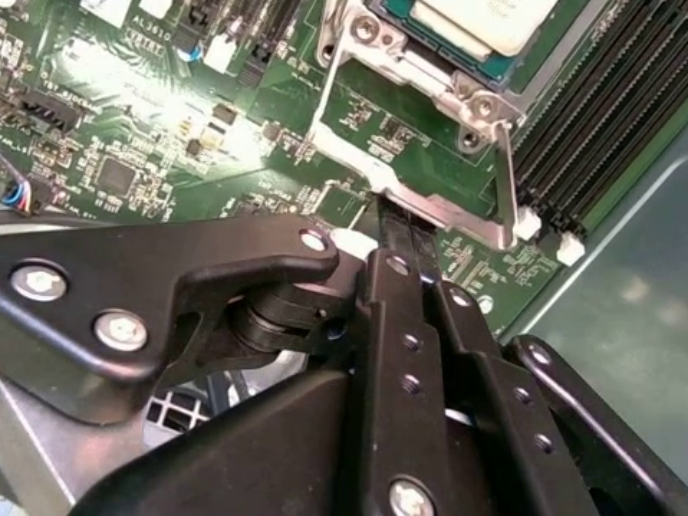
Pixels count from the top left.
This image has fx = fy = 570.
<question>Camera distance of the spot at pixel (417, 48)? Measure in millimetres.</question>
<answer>Depth: 180 mm.</answer>
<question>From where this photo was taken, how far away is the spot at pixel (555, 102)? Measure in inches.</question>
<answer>The depth is 7.5 in.</answer>
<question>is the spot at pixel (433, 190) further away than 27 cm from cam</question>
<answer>No.</answer>
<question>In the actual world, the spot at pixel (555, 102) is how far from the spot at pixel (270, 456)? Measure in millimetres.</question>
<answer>Around 165 mm, point to point.</answer>
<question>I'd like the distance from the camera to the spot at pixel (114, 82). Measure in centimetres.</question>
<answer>Roughly 18.5 cm.</answer>
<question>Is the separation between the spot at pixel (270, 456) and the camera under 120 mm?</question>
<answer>Yes.</answer>
